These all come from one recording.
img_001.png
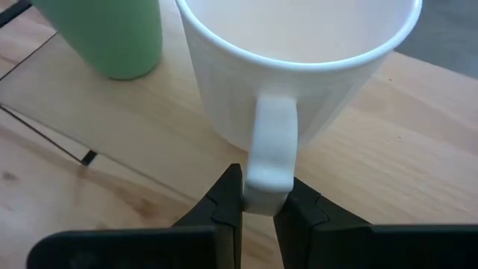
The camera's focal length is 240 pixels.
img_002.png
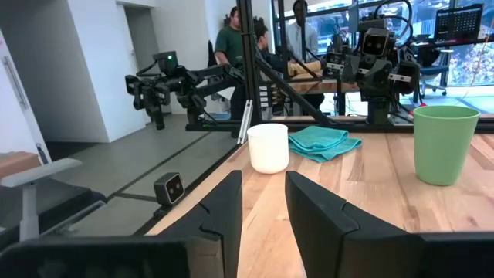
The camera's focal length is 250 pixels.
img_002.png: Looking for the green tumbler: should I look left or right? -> right
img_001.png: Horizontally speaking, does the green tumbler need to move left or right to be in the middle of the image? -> right
